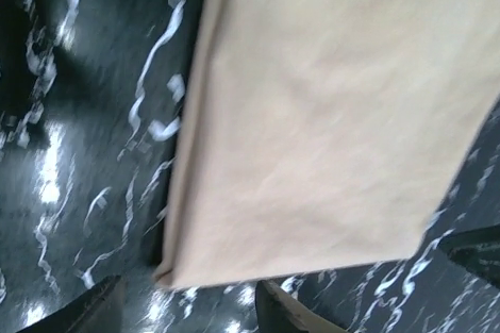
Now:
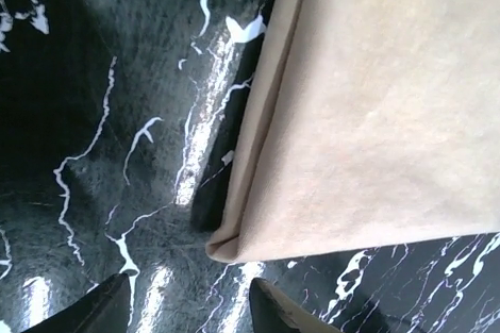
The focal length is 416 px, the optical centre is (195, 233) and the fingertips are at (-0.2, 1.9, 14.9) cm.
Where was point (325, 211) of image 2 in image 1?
[239, 249]
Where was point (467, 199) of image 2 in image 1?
[368, 234]
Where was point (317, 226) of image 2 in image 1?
[234, 260]
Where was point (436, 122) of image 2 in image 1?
[326, 181]
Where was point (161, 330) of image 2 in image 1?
out of view
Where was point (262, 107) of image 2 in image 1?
[182, 179]
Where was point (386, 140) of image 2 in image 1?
[285, 196]
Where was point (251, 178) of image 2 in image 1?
[179, 227]
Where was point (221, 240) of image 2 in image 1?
[162, 273]
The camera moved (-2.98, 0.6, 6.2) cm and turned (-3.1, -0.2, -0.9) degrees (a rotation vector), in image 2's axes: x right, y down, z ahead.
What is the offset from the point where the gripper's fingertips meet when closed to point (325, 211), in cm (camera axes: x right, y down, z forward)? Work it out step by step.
In image 1: (239, 249)
Lens distortion: small
With the camera's turn undone = (239, 249) rotated by (3.1, 0.2, 0.9) degrees = (240, 227)
Disparity in x = 240 - 325 = -85 px
Pixels from centre = 240 - 195 = 45 px
Depth = (focal length * move right - pixels from centre * move ahead) / disparity = (416 * (-2.98) - 45 * 6.2) / (-85) = (-1239.68 - 279) / (-85) = -1518.68 / (-85) = 17.9 cm
Right of the camera = (x - centre x) * depth / focal length = (325 - 195) * 17.9 / 416 = 5.6 cm
Down from the camera = (y - centre y) * depth / focal length = (211 - 233) * 17.9 / 416 = -0.9 cm
From the fingertips = (right, down, depth) - fingertips = (5.6, -0.9, 17.9) - (-0.2, 1.9, 14.9) = (5.8, -2.8, 3.0) cm
Between the fingers? no
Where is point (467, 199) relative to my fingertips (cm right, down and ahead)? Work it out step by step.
In image 1: (368, 234)
Lens distortion: small
With the camera's turn undone = (368, 234) rotated by (3.1, 0.2, 0.9) degrees = (370, 214)
Disparity in x = 370 - 467 = -97 px
Pixels from centre = 370 - 195 = 175 px
Depth = (focal length * move right - pixels from centre * move ahead) / disparity = (416 * (-2.98) - 175 * 6.2) / (-97) = (-1239.68 - 1085) / (-97) = -2324.68 / (-97) = 24.0 cm
Right of the camera ~ 15.9 cm
Down from the camera ~ -2.0 cm
From the fingertips = (right, down, depth) - fingertips = (15.9, -2.0, 24.0) - (-0.2, 1.9, 14.9) = (16.1, -3.9, 9.1) cm
Between the fingers? no
